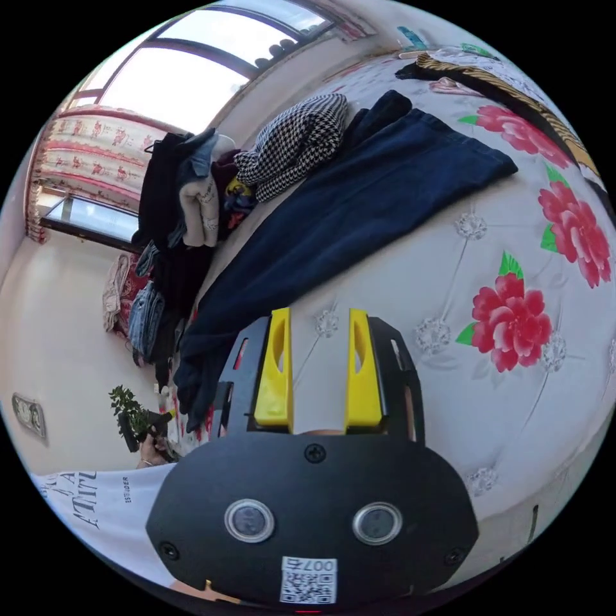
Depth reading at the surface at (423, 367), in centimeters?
about 13.1 cm
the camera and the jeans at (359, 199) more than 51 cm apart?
no
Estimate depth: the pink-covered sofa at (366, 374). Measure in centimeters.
no pink-covered sofa in this image
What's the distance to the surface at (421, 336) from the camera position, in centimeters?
about 13.8 cm
